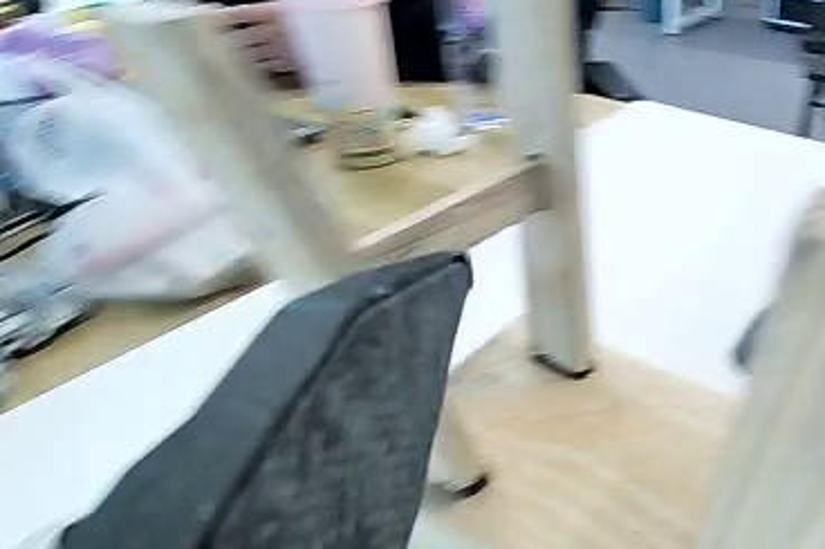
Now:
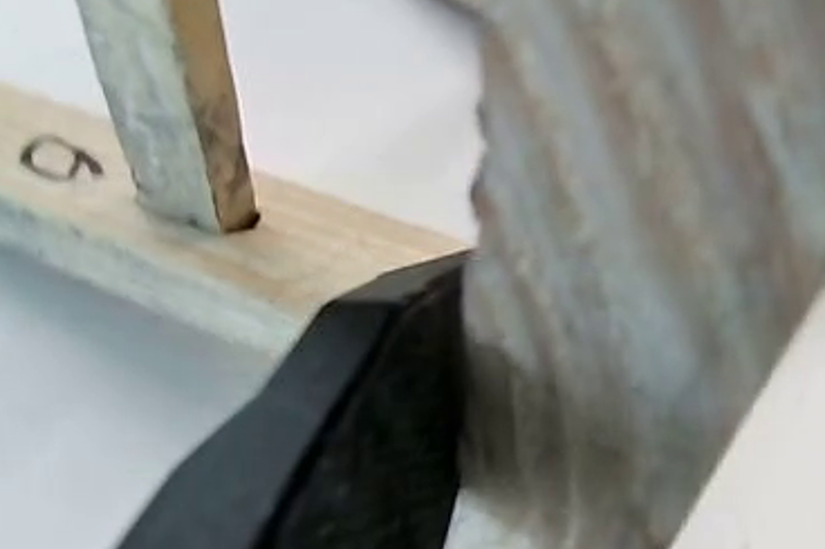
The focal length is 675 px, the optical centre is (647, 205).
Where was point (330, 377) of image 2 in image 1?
on the gripper
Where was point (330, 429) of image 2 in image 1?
on the gripper
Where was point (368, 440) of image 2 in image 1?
on the gripper
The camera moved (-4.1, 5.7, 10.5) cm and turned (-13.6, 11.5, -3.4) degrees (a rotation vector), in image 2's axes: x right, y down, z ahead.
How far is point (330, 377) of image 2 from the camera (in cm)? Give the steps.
Same point in image 1: it moves with the camera, so can't triangulate
Depth by eye ≈ 6.1 cm
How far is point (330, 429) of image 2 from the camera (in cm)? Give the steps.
Same point in image 1: it moves with the camera, so can't triangulate
Depth by eye ≈ 5.7 cm
